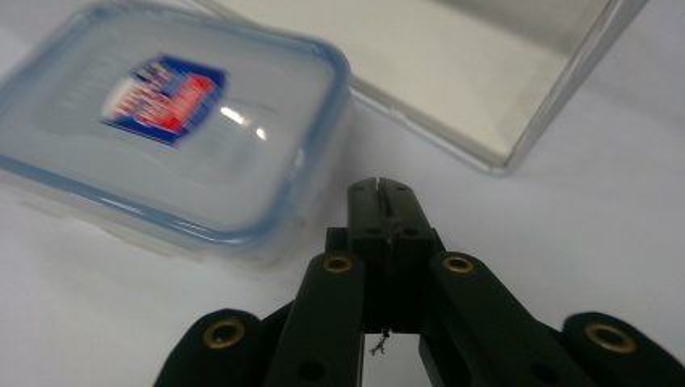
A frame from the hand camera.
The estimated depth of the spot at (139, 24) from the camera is 5.7in.
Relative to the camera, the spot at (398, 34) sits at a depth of 7.5in.
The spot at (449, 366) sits 2.5in from the camera.
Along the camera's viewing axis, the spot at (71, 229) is 6.1in out.
